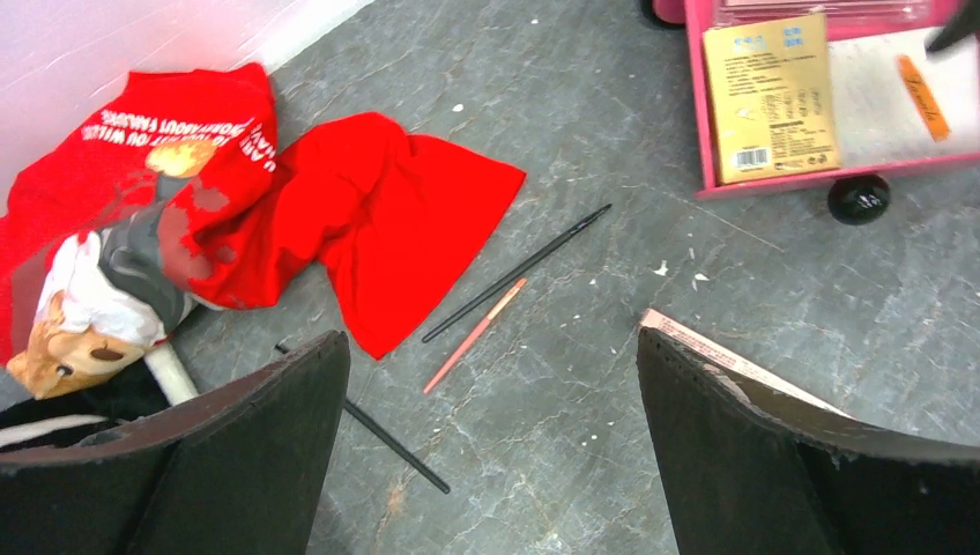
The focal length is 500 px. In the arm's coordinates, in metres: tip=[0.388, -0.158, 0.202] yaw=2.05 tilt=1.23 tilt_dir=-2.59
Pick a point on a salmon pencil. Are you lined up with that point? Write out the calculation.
Salmon pencil: at (474, 335)
Spot straight below the gripper: (556, 401)
Error right in the picture ~ -0.053 m
Error up in the picture ~ 0.045 m
Picture right, in the arm's axes = (cos(yaw), sin(yaw)) = (cos(2.05), sin(2.05)) = (-0.461, 0.887)
Picture up, in the arm's axes = (-sin(yaw), cos(yaw)) = (-0.887, -0.461)
Move = error right * picture right + error up * picture up = -0.053 * (-0.461, 0.887) + 0.045 * (-0.887, -0.461) = (-0.015, -0.068) m
Goal = tip + move = (0.388, -0.158) + (-0.015, -0.068) = (0.373, -0.226) m
Length of the move = sqrt((-0.015)**2 + (-0.068)**2) = 0.070 m
Lined up (within 0.02 m)? 0.070 >= 0.02, so no
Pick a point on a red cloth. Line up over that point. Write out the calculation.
Red cloth: at (394, 208)
Spot straight below the gripper: (556, 401)
Error right in the picture ~ -0.113 m
Error up in the picture ~ 0.144 m
Picture right, in the arm's axes = (cos(yaw), sin(yaw)) = (cos(2.05), sin(2.05)) = (-0.461, 0.887)
Picture up, in the arm's axes = (-sin(yaw), cos(yaw)) = (-0.887, -0.461)
Move = error right * picture right + error up * picture up = -0.113 * (-0.461, 0.887) + 0.144 * (-0.887, -0.461) = (-0.076, -0.167) m
Goal = tip + move = (0.388, -0.158) + (-0.076, -0.167) = (0.312, -0.325) m
Length of the move = sqrt((-0.076)**2 + (-0.167)**2) = 0.183 m
Lined up already (within 0.02 m)? 0.183 >= 0.02, so no
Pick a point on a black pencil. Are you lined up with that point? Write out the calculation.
Black pencil: at (516, 274)
Spot straight below the gripper: (556, 401)
Error right in the picture ~ -0.024 m
Error up in the picture ~ 0.087 m
Picture right, in the arm's axes = (cos(yaw), sin(yaw)) = (cos(2.05), sin(2.05)) = (-0.461, 0.887)
Picture up, in the arm's axes = (-sin(yaw), cos(yaw)) = (-0.887, -0.461)
Move = error right * picture right + error up * picture up = -0.024 * (-0.461, 0.887) + 0.087 * (-0.887, -0.461) = (-0.066, -0.061) m
Goal = tip + move = (0.388, -0.158) + (-0.066, -0.061) = (0.322, -0.219) m
Length of the move = sqrt((-0.066)**2 + (-0.061)**2) = 0.090 m
Lined up (within 0.02 m)? 0.090 >= 0.02, so no
